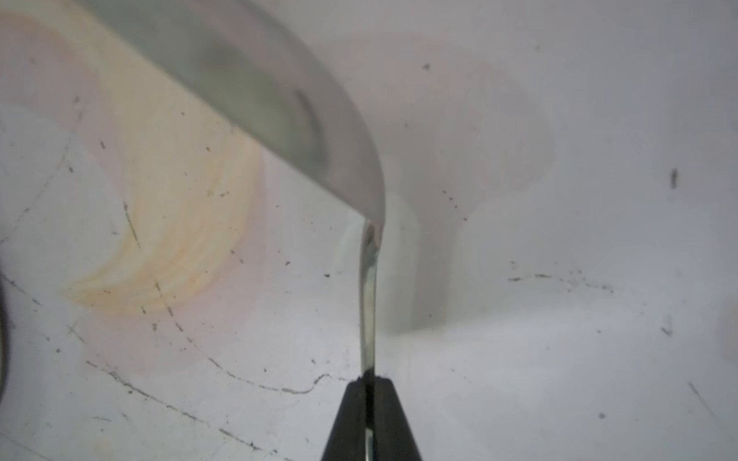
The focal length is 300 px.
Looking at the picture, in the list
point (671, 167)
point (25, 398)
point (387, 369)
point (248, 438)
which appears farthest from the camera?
point (25, 398)

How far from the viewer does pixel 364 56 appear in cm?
9.4

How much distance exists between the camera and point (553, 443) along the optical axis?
0.11m

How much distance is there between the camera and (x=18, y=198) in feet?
0.43

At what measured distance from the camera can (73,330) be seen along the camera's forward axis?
5.65 inches

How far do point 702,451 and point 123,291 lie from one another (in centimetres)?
22.6

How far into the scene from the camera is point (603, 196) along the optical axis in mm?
92

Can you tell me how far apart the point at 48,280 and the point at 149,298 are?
55 mm

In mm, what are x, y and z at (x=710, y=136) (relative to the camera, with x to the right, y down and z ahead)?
(95, -24, 84)

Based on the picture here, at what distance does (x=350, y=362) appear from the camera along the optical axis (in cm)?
12.0

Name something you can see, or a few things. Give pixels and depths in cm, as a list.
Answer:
- spoon [368, 297]: 11.3 cm
- tabletop [593, 241]: 9.5 cm

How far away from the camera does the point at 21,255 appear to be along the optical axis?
139mm

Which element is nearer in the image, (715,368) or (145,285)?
(715,368)

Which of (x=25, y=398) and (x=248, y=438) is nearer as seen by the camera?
(x=248, y=438)

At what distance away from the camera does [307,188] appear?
4.22 inches

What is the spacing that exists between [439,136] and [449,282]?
0.151 ft

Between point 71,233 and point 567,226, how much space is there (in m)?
0.20

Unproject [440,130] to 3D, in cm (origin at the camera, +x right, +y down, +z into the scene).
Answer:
(2.3, -3.0, 9.5)
